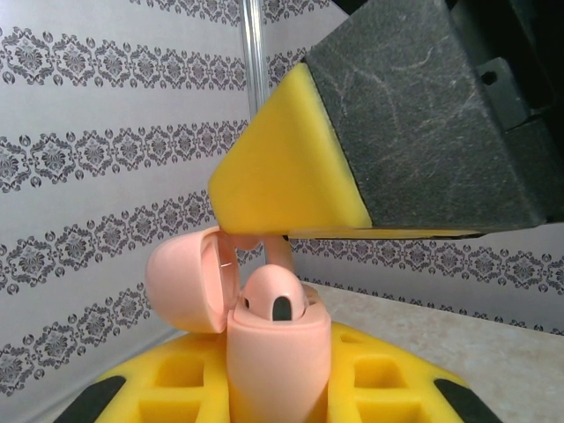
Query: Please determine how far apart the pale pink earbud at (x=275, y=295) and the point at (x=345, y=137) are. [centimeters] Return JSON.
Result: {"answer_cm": 3.5}
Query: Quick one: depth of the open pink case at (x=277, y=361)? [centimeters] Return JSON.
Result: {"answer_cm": 6.4}
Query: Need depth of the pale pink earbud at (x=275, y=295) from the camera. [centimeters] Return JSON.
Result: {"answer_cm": 7.3}
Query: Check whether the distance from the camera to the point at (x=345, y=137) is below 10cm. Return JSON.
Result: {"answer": true}
